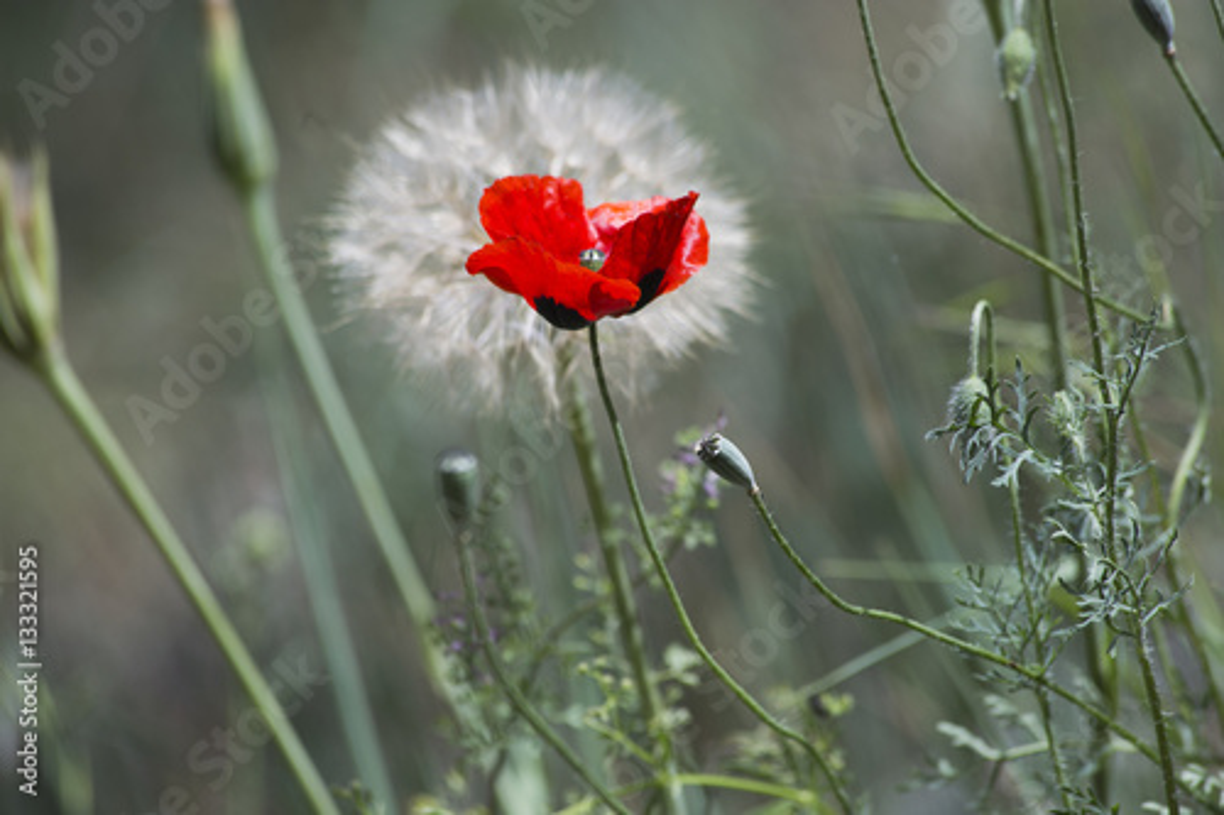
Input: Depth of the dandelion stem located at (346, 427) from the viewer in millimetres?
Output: approx. 545 mm
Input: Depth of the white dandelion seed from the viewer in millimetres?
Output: approx. 475 mm
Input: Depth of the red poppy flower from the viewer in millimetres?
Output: approx. 407 mm
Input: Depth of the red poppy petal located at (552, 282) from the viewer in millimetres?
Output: approx. 386 mm
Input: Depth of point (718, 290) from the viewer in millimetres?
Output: approx. 469 mm
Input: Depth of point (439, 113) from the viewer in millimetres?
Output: approx. 495 mm
